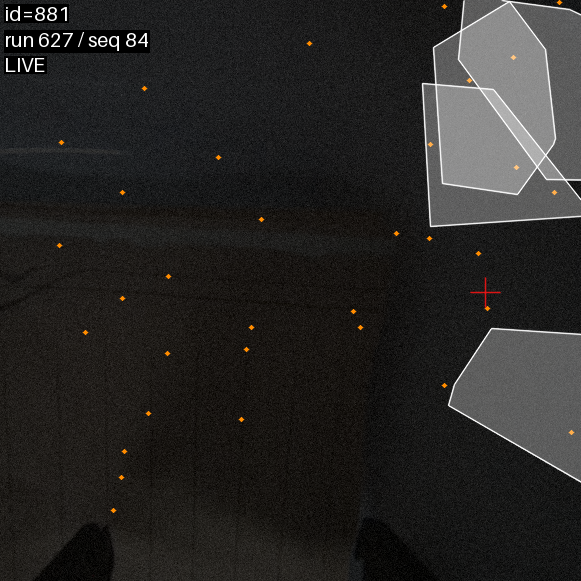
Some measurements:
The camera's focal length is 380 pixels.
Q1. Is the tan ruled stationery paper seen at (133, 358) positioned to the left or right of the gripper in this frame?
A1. left

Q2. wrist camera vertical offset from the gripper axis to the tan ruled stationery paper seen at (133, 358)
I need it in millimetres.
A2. 37 up

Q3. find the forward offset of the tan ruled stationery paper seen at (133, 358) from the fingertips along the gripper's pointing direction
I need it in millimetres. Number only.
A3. 21

